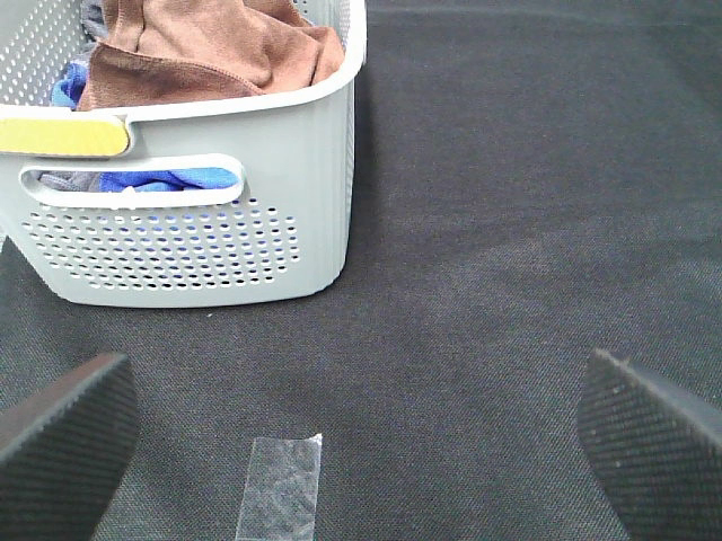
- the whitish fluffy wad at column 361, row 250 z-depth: Whitish fluffy wad not visible
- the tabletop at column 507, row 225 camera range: 48.1 cm
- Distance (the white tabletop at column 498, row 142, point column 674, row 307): White tabletop not found
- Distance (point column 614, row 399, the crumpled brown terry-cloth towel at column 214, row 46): 49.7 cm
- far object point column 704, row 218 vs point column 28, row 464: Point column 704, row 218
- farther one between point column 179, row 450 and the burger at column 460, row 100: No burger in view
